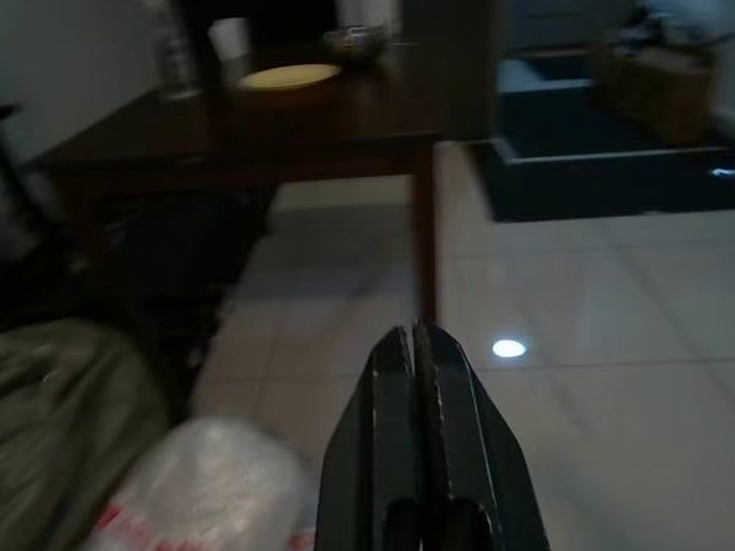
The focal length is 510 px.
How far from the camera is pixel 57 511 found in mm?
679

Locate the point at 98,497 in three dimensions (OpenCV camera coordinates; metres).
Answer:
(-0.396, 0.327, 0.742)

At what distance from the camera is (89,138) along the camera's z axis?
91.4cm

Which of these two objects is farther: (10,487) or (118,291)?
(118,291)

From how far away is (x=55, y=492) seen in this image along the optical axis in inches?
26.31

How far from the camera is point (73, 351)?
0.836m

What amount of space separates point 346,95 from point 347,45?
0.301 m

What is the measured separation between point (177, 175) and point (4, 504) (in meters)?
0.510

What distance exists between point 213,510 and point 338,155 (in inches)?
22.33

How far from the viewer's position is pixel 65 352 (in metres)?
0.834

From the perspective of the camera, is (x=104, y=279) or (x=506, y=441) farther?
(x=104, y=279)

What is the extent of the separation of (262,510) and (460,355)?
78.2 centimetres

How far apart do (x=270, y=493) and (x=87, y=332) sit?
42.5 cm

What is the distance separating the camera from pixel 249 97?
100.6cm

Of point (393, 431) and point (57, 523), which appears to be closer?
point (393, 431)

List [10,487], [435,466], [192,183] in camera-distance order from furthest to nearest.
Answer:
[192,183] → [10,487] → [435,466]

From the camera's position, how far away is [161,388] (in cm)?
95.2

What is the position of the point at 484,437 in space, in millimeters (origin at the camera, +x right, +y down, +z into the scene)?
(17, 24, 74)

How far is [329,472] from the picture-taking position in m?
0.078

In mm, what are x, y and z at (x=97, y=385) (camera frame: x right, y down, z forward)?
(-426, 174, 796)

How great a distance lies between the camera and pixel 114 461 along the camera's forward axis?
77.9 centimetres

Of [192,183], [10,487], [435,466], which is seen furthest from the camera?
[192,183]

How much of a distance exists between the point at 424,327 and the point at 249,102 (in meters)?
0.960
